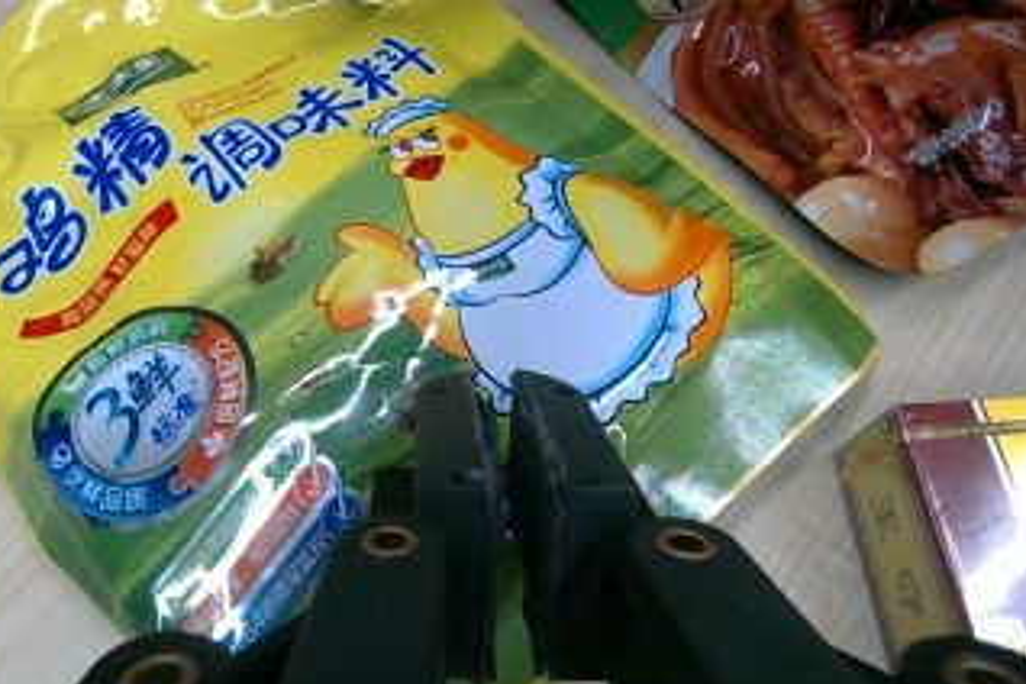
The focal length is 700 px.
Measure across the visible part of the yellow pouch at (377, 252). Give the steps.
Physical size: about 14.1 cm
Edge pixels: (11, 479), (617, 104)
Size in pixels = sqrt((617 - 11)^2 + (479 - 104)^2) = 713 px
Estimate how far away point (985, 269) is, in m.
0.136
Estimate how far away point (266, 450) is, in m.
0.113
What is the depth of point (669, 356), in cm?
10.5
